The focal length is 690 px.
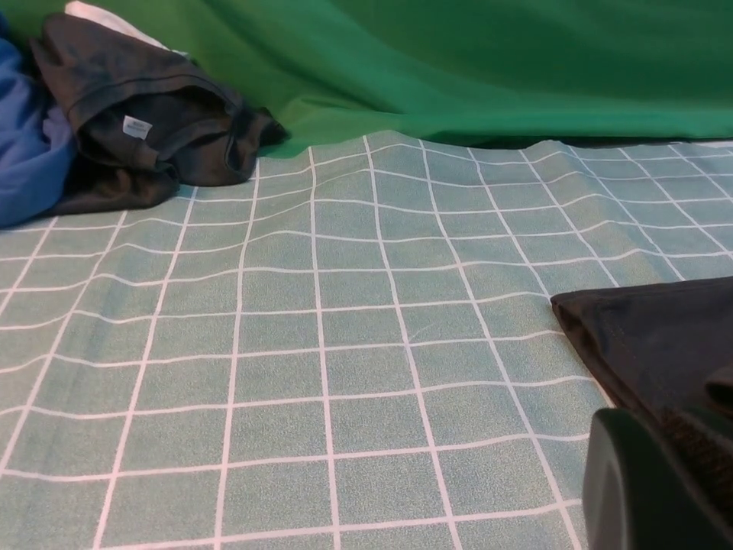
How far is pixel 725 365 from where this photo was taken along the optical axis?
355mm

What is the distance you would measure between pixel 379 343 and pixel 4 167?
30.3 centimetres

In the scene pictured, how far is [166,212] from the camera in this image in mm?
524

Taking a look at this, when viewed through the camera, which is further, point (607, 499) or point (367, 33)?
point (367, 33)

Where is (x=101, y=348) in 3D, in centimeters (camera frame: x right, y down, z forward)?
(-14.5, 4.0, 38.3)

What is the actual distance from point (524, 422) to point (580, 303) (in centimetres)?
9.0

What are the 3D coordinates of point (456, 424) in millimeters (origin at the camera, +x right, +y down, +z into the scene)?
(44, 72, 332)

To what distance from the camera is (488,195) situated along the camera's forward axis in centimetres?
53.1

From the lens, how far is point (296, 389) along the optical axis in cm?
35.4

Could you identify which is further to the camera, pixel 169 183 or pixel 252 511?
pixel 169 183

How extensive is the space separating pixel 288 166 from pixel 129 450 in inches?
12.23

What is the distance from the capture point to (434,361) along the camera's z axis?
0.371 meters

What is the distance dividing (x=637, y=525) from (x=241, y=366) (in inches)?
11.88

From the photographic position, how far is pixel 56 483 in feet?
0.994

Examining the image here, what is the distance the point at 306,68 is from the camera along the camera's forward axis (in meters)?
0.600

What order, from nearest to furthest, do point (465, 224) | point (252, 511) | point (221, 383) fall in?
point (252, 511) → point (221, 383) → point (465, 224)

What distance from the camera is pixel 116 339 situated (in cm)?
39.0

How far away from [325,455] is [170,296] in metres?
0.166

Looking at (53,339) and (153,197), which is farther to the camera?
(153,197)

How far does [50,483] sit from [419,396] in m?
0.172

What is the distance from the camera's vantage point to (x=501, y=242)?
473 millimetres

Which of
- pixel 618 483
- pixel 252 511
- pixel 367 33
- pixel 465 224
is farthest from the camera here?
pixel 367 33

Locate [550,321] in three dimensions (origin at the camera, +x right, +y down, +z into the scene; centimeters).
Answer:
(10.7, 2.7, 39.8)
